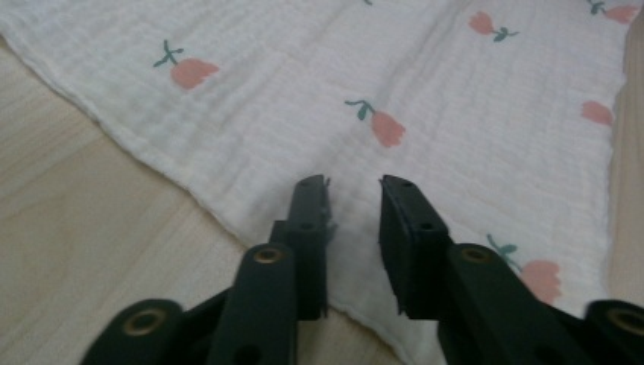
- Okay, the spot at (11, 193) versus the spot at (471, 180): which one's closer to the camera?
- the spot at (11, 193)
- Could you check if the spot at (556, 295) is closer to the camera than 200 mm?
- yes
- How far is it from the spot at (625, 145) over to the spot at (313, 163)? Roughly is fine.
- 150 mm
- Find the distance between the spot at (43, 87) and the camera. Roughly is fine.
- 124 mm
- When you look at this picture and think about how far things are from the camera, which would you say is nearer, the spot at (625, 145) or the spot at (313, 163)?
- the spot at (313, 163)
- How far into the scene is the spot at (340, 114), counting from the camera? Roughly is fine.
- 136 mm
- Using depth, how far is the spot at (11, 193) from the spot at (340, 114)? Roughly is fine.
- 116 mm
